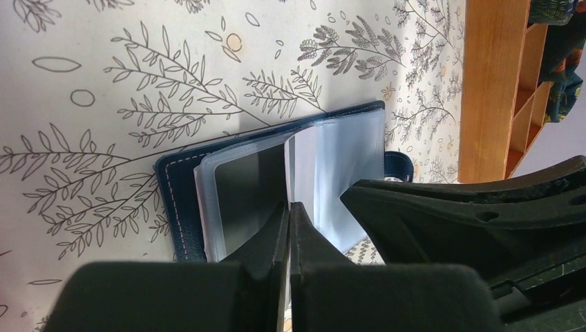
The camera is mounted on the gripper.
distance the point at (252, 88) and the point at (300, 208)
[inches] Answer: 2.4 inches
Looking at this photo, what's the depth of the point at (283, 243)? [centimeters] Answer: 9.1 centimeters
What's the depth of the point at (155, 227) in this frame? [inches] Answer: 4.8 inches
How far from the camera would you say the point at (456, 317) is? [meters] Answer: 0.030 meters
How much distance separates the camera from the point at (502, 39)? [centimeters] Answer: 27.0 centimeters
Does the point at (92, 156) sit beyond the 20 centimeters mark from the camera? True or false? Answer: False
